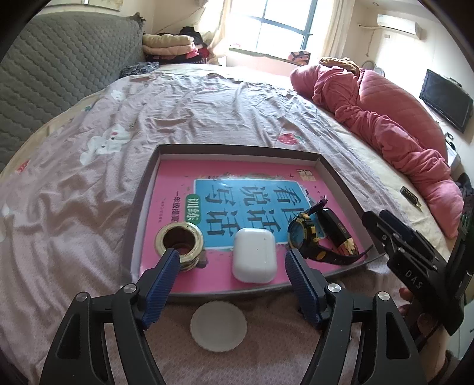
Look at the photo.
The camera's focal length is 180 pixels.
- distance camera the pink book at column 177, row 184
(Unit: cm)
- Approx. 25.1 centimetres.
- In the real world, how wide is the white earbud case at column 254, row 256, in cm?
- Approx. 4.3 centimetres.
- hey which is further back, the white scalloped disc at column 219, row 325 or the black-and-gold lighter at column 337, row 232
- The black-and-gold lighter.
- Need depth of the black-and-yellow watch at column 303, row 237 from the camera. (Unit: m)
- Approx. 0.175 metres.
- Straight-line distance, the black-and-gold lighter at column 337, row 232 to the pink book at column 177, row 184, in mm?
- Approx. 227 millimetres.
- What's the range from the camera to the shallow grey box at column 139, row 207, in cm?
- Approx. 18.8 centimetres.
